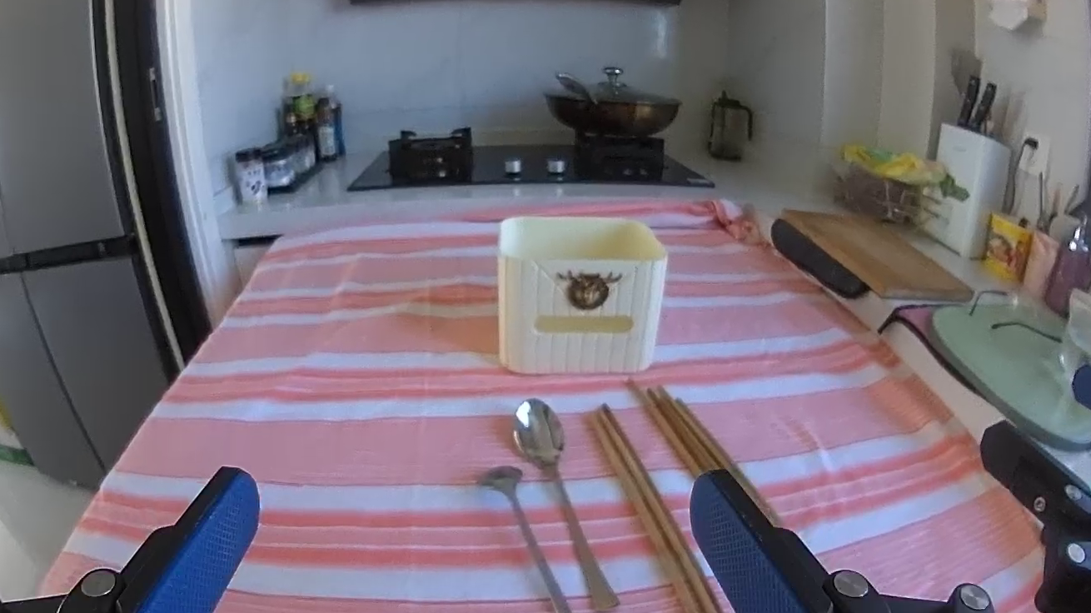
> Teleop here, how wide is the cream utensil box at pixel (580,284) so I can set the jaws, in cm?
Roughly 15.6 centimetres.
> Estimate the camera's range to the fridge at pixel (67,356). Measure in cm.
Roughly 99.5 centimetres.
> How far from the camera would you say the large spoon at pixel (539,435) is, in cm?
Roughly 41.0 centimetres.
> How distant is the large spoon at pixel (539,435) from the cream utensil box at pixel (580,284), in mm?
Roughly 141 millimetres.
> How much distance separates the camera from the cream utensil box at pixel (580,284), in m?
Roughly 0.456 metres.
